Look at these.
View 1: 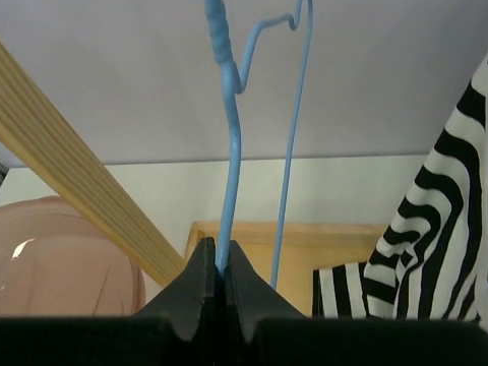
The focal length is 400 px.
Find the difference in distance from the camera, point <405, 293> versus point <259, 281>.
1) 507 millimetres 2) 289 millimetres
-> 2) 289 millimetres
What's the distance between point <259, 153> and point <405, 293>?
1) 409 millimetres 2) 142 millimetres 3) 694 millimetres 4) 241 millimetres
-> 1) 409 millimetres
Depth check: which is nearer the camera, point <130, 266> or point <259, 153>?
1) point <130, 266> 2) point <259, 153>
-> 1) point <130, 266>
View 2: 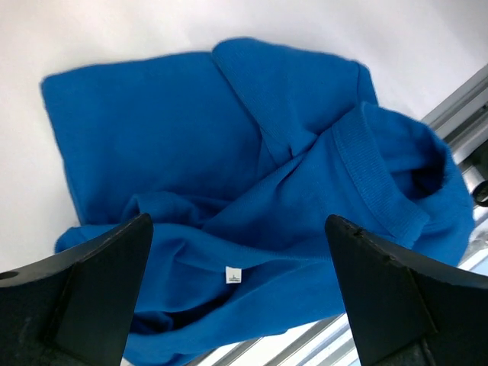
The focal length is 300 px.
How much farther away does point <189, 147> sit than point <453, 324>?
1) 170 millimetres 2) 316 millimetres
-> 1) 170 millimetres
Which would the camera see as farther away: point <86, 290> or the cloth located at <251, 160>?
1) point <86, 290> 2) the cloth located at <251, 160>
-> 2) the cloth located at <251, 160>
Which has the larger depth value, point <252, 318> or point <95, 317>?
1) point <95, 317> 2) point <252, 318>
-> 2) point <252, 318>
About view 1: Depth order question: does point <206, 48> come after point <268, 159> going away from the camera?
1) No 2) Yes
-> 1) No
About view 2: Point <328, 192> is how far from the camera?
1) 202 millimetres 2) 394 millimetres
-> 1) 202 millimetres
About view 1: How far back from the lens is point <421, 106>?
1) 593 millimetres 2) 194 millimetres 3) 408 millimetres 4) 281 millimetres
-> 1) 593 millimetres
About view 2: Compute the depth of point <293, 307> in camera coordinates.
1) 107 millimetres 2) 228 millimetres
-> 2) 228 millimetres
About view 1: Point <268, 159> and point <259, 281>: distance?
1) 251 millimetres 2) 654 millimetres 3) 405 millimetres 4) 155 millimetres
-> 2) 654 millimetres
